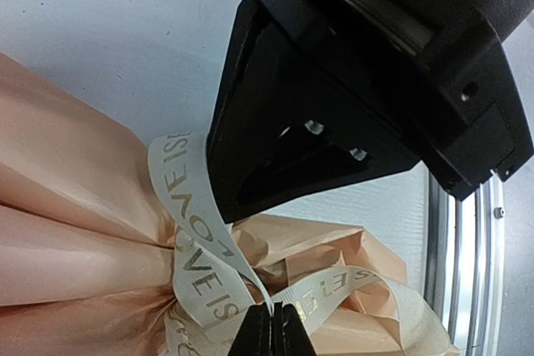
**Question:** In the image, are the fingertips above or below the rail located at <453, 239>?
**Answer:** below

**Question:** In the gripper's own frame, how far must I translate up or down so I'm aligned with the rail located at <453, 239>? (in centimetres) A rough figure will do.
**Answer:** 8 centimetres down

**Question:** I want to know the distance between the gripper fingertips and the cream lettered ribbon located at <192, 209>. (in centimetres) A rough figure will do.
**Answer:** ~4 centimetres

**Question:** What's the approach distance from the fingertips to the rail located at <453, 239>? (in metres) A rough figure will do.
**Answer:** ~0.12 metres

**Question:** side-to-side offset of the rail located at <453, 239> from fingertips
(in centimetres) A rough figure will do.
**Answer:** 14 centimetres right

